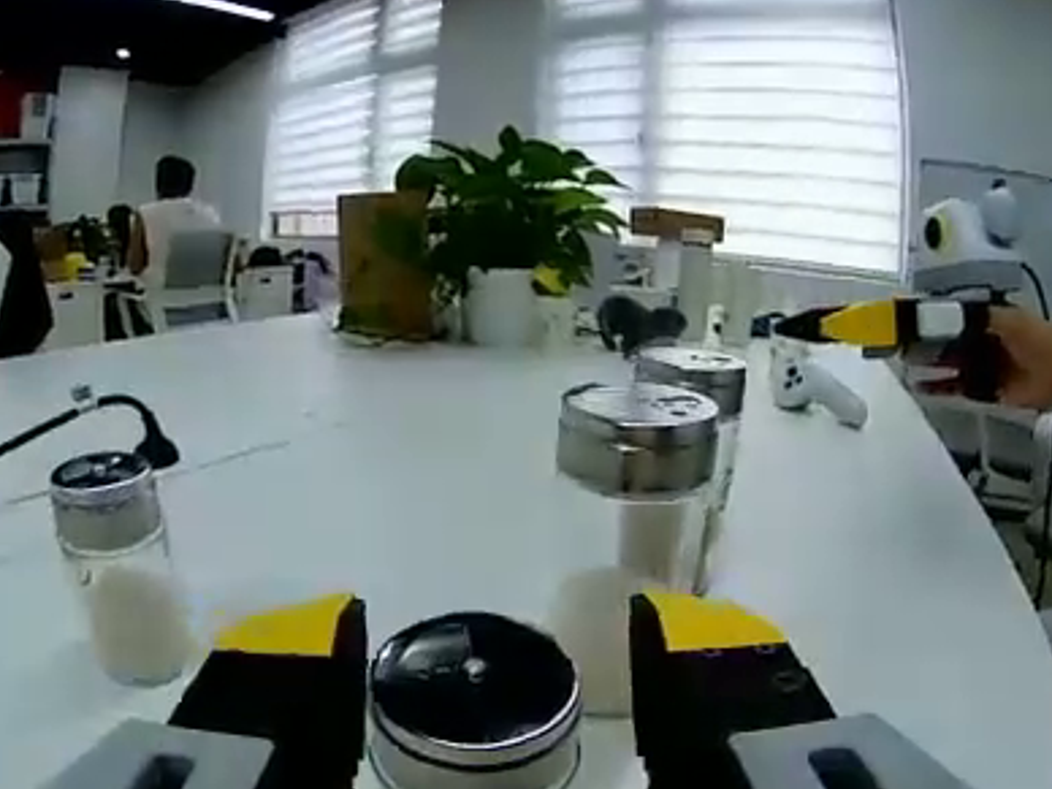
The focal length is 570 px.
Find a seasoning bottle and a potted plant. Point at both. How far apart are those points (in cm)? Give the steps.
Seasoning bottle: pixel (706, 370), depth: about 24.2 cm
Potted plant: pixel (513, 212), depth: about 88.6 cm
Difference across the image: about 23.7 cm
Depth difference = 88.6 - 24.2 = 64.4 cm
Straight-line distance = sqrt(difference across the image^2 + depth difference^2) = sqrt(23.7^2 + 64.4^2) = 68.6 cm
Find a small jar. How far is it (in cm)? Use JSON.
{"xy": [109, 519], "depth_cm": 15.8}
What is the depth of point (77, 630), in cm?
18.3
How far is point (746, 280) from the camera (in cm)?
104.5
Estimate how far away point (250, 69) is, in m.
3.915
